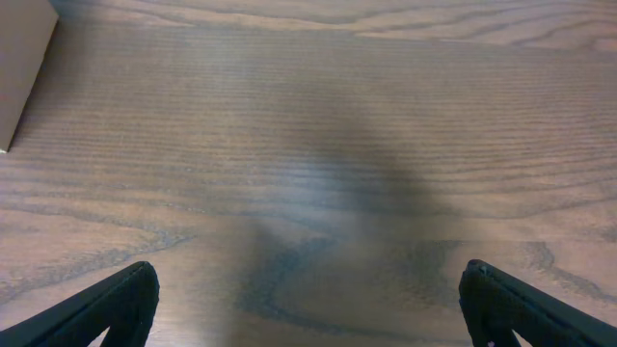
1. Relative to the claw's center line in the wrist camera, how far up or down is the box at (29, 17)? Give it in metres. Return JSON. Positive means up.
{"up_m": 0.079}
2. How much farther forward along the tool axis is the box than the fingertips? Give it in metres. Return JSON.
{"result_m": 0.174}
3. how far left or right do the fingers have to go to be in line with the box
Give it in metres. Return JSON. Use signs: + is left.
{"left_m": 0.198}
